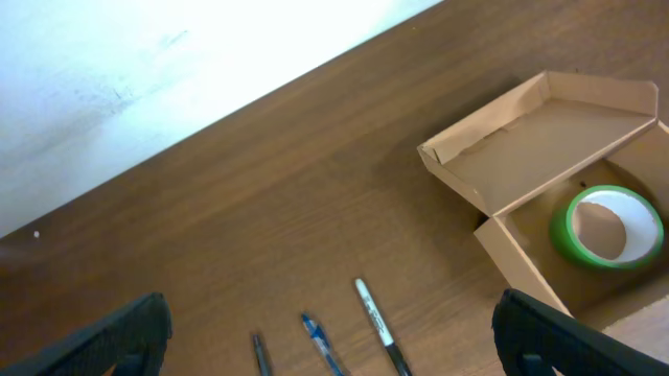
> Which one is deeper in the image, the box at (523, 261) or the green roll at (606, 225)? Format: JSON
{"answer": "green roll"}
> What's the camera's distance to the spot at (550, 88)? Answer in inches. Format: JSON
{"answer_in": 17.5}
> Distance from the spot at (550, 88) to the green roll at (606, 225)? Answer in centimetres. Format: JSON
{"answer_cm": 18.6}
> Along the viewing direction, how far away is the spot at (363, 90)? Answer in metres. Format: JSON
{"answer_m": 0.528}
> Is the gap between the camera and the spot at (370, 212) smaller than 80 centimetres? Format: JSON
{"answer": true}
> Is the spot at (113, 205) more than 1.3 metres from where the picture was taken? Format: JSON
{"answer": false}
